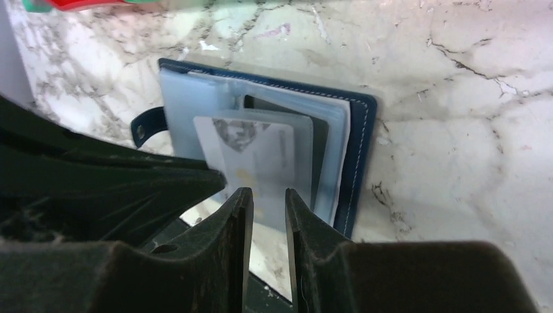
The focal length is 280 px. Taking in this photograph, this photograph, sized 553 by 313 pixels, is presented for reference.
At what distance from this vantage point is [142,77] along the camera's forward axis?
0.833ft

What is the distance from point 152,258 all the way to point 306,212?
7.0 centimetres

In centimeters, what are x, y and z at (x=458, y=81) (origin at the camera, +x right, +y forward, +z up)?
(7.0, 10.9, 3.0)

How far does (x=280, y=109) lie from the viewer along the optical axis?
0.512 ft

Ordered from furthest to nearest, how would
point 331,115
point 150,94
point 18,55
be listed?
point 18,55 > point 150,94 > point 331,115

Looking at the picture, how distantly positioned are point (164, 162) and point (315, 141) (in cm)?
8.3

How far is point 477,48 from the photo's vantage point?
4.03 inches

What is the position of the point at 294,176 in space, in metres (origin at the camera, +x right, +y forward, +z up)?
(0.009, 0.159, -0.010)

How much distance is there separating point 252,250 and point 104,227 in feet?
0.38

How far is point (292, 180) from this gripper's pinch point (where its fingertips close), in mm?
19

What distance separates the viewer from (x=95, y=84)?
0.32 metres

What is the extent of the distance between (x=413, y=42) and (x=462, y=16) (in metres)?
0.02

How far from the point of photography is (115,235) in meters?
0.15

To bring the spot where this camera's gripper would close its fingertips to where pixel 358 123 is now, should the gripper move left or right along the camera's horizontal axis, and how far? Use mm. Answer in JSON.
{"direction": "right", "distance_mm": 43}

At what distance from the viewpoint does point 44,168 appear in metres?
0.12

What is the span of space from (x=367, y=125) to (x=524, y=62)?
6.0 cm

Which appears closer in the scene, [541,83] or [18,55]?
[541,83]

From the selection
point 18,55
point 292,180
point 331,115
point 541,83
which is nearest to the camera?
point 541,83

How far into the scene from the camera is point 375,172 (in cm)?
14.3

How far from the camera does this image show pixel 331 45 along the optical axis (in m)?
0.14

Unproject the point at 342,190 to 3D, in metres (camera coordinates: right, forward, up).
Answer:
(0.034, 0.152, -0.017)

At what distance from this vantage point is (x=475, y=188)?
0.12m

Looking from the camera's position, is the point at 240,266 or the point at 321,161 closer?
the point at 240,266

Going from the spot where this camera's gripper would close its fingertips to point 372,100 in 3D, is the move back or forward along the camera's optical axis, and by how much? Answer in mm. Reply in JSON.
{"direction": "back", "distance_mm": 19}

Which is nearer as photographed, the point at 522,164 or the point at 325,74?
the point at 522,164

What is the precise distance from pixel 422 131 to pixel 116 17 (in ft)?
0.88

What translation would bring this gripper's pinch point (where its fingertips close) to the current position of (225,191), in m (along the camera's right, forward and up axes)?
(-0.030, 0.039, -0.003)
